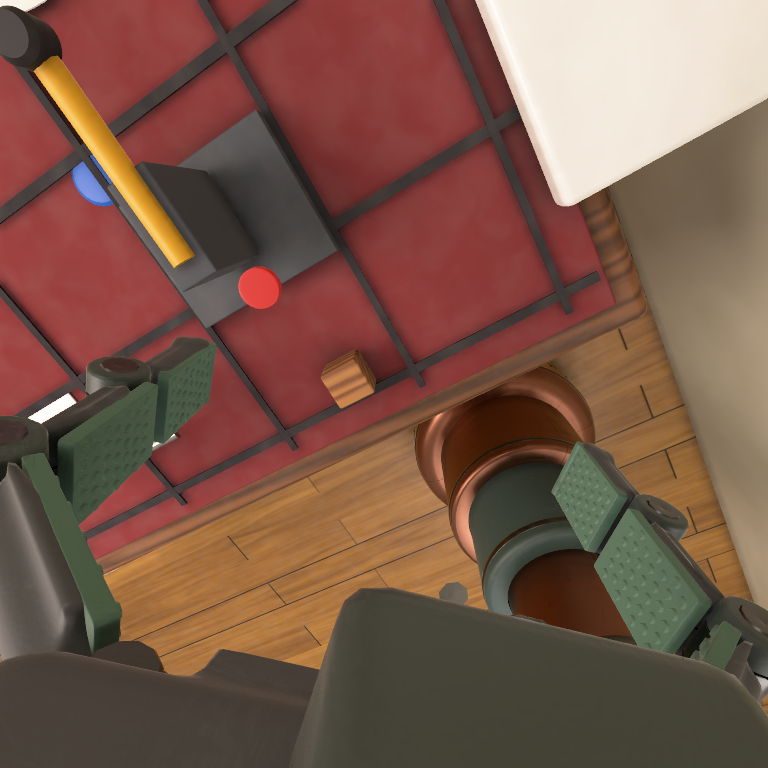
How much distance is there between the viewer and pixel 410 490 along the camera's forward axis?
1.572m

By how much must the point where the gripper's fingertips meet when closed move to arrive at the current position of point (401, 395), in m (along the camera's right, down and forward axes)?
(0.020, 0.001, 0.427)

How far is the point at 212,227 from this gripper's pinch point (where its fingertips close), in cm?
34.5

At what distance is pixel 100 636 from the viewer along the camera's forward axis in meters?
0.064

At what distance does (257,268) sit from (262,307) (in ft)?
0.099

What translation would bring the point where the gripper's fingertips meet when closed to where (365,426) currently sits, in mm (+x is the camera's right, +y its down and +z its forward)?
(-29, 44, 447)

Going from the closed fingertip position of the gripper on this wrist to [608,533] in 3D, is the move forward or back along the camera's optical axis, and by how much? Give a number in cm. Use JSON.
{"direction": "back", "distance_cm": 2.4}

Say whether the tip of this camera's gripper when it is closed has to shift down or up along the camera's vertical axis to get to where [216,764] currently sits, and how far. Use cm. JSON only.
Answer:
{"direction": "down", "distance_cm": 1.7}

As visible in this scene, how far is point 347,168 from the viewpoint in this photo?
1.630 feet

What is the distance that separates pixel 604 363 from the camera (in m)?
1.373

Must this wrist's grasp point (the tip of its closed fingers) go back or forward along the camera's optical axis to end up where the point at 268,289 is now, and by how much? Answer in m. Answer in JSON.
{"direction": "forward", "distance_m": 0.178}

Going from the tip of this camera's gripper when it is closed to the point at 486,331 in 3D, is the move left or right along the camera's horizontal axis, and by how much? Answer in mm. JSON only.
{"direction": "right", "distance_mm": 123}

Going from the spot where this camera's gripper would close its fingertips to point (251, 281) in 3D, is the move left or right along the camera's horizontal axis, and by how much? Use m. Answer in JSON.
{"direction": "left", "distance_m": 0.106}

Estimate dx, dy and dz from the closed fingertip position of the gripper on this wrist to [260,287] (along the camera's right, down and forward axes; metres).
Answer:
(-0.099, -0.089, 0.178)

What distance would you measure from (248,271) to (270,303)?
0.029 metres

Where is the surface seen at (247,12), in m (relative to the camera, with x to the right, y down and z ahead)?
(-0.136, -0.369, 0.447)

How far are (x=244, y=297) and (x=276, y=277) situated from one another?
3.0cm

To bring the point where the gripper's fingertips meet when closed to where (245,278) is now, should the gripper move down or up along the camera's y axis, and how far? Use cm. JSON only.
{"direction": "up", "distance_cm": 9.5}

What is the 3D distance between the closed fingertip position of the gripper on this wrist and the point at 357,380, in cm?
37.7

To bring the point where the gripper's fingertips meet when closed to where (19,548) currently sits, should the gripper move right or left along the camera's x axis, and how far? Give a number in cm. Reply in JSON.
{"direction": "left", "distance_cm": 6.4}
